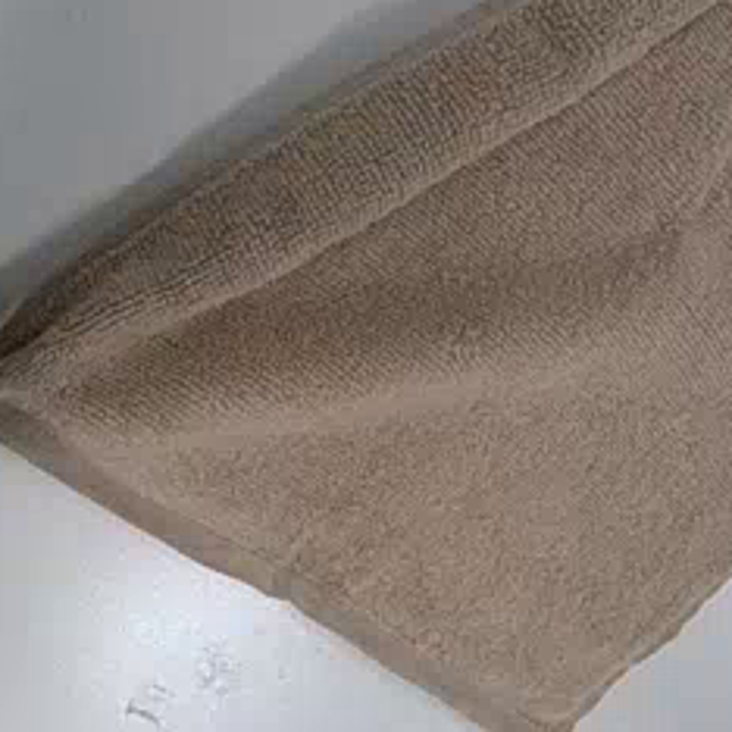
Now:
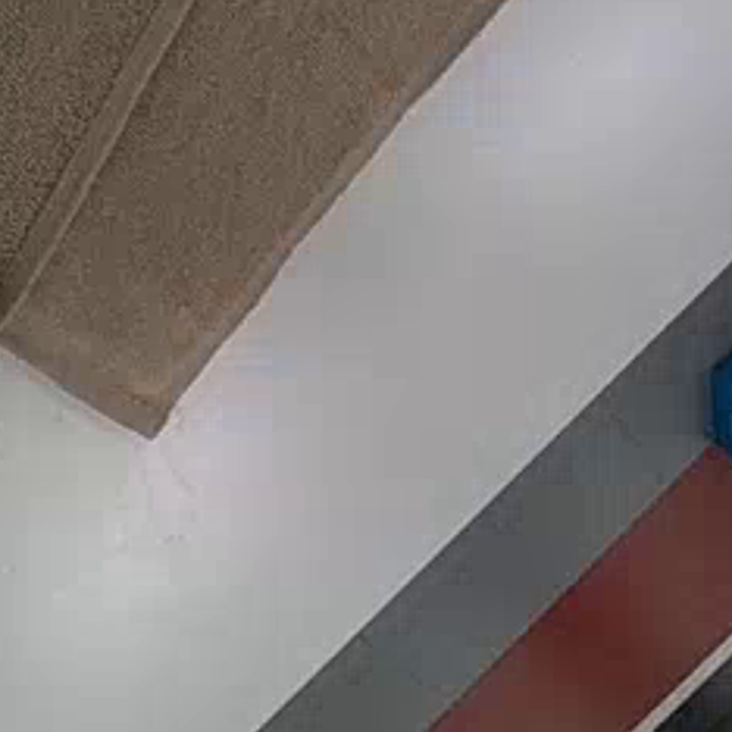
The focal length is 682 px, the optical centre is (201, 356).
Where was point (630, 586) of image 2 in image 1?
out of view
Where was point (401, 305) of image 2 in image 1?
[681, 648]
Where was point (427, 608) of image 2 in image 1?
out of view
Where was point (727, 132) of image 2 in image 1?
out of view
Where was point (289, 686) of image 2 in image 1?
out of view
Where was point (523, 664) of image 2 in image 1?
out of view
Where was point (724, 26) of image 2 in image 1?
out of view
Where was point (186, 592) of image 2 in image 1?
out of view
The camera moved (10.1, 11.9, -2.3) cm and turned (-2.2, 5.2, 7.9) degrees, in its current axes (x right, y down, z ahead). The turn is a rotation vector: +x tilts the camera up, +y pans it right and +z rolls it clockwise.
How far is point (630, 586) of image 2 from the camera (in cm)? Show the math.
Same point in image 1: out of view, so can't triangulate
Depth ≈ 203.9 cm
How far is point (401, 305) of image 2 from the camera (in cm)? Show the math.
Same point in image 1: (681, 648)
Lens distortion: small
Corrected for the turn = (681, 648) rotated by (2.2, -5.2, -7.9) degrees = (619, 542)
Disparity in y = 542 − 305 = 237 px
Pixels from centre = 542 − 356 = 186 px
Depth = (focal length × move down − pixels from centre × move ahead) ÷ disparity = (682 × 11.9 − 186 × (-2.3)) ÷ 237 = (8115.8 − (-427.8)) ÷ 237 = 8543.6 ÷ 237 = 36.0 cm
